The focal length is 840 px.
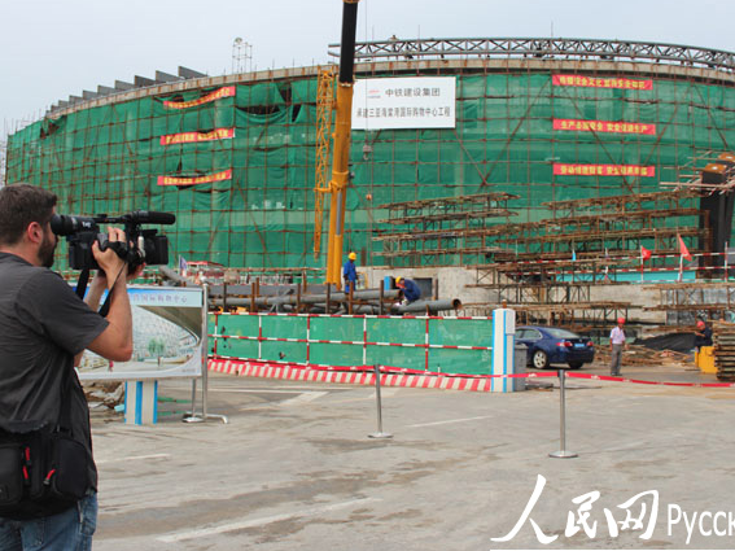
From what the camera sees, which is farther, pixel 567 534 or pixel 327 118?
pixel 327 118

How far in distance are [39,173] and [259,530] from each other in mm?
61466

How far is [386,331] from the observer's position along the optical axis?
2165 cm

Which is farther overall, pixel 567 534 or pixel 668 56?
pixel 668 56

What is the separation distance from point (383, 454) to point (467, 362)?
1008cm

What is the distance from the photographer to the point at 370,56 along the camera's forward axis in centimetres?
5025

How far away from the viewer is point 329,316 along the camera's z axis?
22.6 m

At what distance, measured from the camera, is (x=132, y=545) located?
599 cm

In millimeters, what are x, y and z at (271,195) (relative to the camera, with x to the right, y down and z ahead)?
(-5931, -4972, 51644)

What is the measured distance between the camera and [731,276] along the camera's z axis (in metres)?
36.8

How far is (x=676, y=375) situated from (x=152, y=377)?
710 inches

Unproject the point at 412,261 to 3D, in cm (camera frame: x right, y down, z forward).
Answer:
(261, -83, 4842)

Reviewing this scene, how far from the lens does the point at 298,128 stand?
5121 cm

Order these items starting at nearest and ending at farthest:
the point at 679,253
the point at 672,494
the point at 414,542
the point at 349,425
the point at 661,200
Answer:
the point at 414,542 → the point at 672,494 → the point at 349,425 → the point at 679,253 → the point at 661,200

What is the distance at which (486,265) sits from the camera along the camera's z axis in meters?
42.6

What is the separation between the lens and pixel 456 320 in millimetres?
20229

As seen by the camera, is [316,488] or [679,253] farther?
[679,253]

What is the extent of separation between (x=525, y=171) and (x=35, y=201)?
47183 millimetres

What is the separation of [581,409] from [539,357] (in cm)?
1155

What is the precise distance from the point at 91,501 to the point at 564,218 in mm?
39454

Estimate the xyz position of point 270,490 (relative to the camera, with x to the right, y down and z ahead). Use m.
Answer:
(-0.92, 2.03, 7.95)

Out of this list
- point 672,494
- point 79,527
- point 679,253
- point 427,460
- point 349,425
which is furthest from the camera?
point 679,253

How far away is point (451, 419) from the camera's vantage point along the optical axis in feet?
45.2
